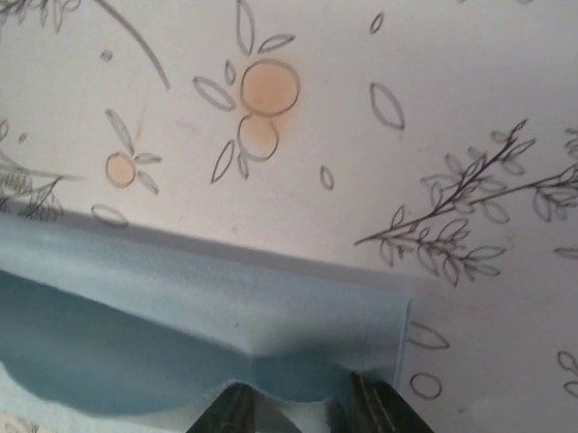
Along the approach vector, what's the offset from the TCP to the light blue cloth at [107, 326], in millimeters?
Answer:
22 millimeters
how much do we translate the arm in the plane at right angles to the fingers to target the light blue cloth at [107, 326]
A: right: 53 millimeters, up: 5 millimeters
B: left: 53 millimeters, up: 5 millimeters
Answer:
B
